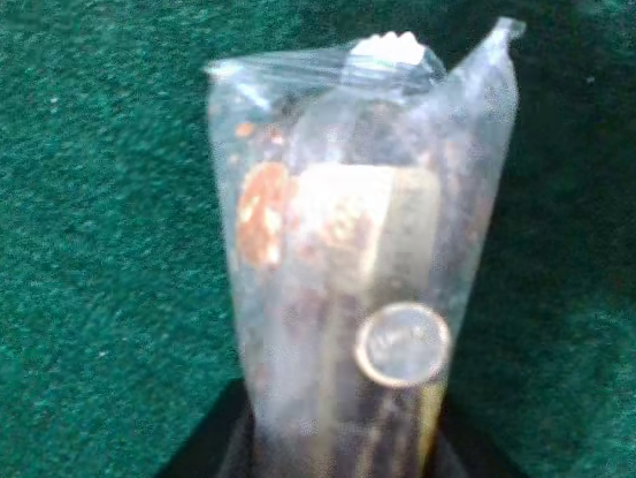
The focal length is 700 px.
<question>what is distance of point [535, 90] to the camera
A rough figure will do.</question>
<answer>14 cm</answer>
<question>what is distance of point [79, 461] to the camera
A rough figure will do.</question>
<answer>19 cm</answer>
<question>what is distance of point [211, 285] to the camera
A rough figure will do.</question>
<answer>16 cm</answer>
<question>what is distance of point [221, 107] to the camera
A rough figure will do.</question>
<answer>14 cm</answer>
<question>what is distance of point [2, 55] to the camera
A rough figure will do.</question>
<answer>15 cm</answer>
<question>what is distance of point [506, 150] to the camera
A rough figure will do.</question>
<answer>14 cm</answer>
